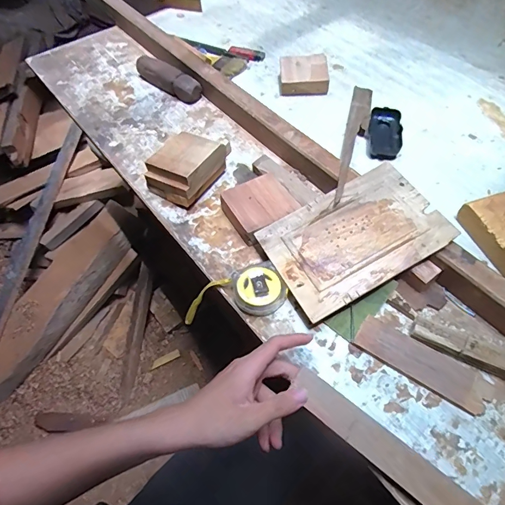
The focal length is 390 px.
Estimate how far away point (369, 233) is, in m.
0.505
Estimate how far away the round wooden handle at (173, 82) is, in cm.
78.0
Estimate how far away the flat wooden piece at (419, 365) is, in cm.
45.3
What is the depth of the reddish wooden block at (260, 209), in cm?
58.1
